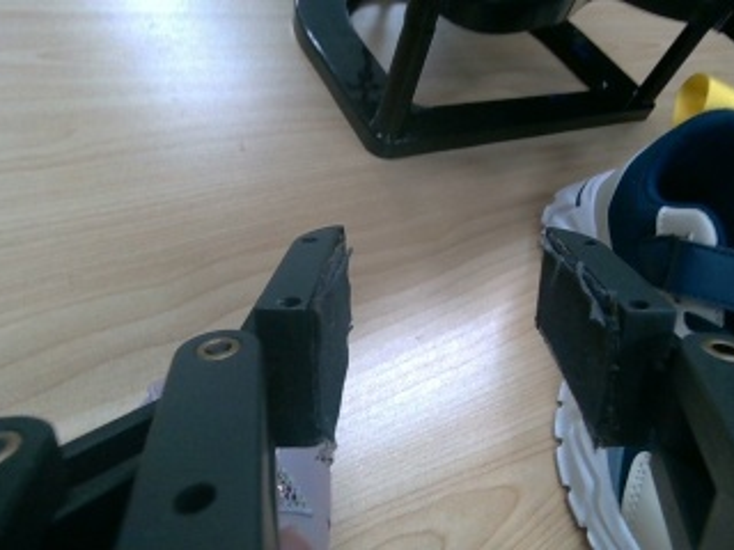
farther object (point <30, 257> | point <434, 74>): point <434, 74>
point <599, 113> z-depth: 36.0 centimetres
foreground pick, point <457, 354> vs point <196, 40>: point <457, 354>
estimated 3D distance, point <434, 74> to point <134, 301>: 25.8 centimetres
